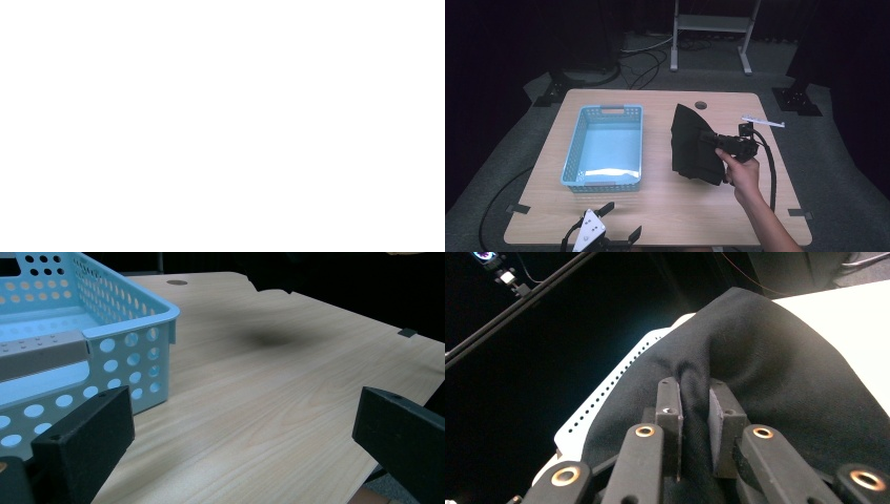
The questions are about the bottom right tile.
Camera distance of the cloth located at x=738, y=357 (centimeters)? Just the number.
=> 11.5
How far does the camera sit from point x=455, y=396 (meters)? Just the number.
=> 0.868
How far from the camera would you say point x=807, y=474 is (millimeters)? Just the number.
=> 52
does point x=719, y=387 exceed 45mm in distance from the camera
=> yes
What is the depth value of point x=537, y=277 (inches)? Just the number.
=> 37.1
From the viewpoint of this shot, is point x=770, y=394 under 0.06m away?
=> no
